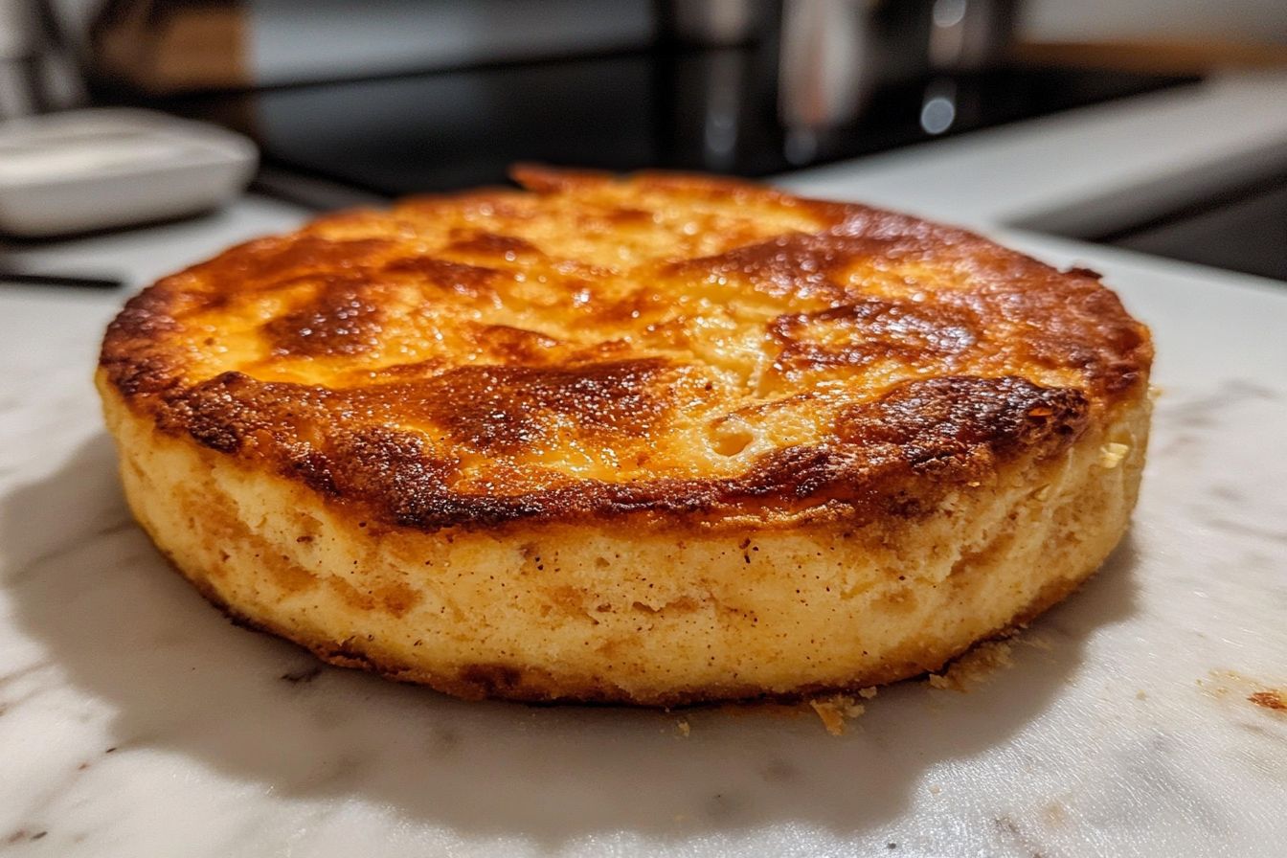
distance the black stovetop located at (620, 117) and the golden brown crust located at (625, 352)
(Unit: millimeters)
435 mm
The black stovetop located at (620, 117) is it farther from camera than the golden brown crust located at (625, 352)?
yes
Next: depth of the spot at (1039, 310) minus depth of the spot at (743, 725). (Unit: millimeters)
49 mm
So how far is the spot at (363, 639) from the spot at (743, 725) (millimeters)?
70 mm
